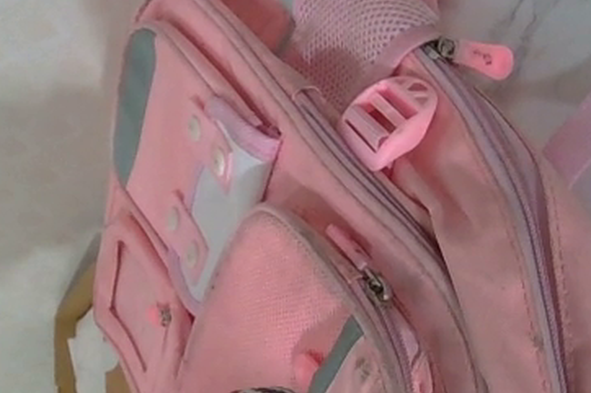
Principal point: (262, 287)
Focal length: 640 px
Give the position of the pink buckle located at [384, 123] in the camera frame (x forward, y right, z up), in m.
(0.249, 0.047, 0.064)

